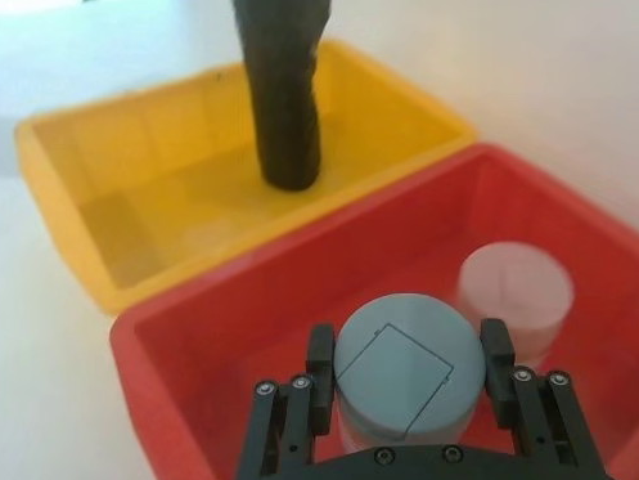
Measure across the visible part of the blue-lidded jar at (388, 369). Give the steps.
Physical span ≈ 4.6 cm
Edge pixels: (336, 372), (483, 364)
Span in pixels = √((483 - 336)² + (372 - 364)²) = 147 px
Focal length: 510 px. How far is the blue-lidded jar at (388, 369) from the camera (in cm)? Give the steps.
Depth = focal length × physical span / span in pixels = 510 × 4.6 / 147 = 16.0 cm
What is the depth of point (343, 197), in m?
0.28
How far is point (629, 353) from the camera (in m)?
0.29
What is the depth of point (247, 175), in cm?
39.4
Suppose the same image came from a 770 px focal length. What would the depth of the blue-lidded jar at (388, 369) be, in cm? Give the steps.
Depth = focal length × physical span / span in pixels = 770 × 4.6 / 147 = 24.1 cm
